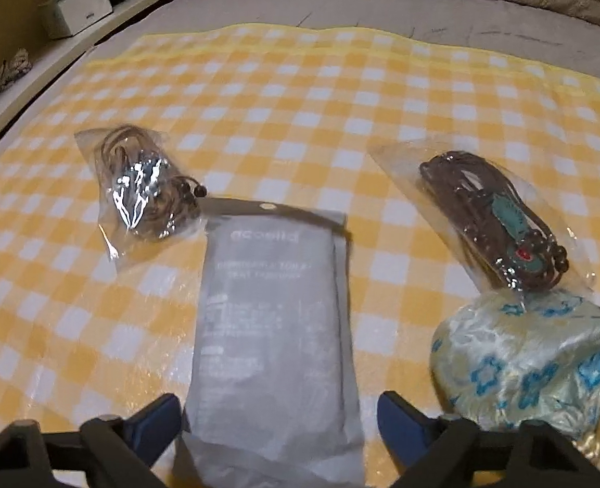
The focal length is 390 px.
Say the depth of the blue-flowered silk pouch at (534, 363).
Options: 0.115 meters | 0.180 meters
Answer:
0.115 meters
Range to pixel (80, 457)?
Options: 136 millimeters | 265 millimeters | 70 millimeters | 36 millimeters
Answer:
70 millimeters
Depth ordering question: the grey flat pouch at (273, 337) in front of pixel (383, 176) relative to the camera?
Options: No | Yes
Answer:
Yes
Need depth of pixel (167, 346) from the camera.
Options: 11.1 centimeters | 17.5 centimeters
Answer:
17.5 centimeters
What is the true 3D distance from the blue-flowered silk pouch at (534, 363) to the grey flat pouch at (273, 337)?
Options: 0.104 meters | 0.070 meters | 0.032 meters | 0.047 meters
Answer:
0.104 meters
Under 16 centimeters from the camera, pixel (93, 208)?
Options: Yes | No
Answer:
No
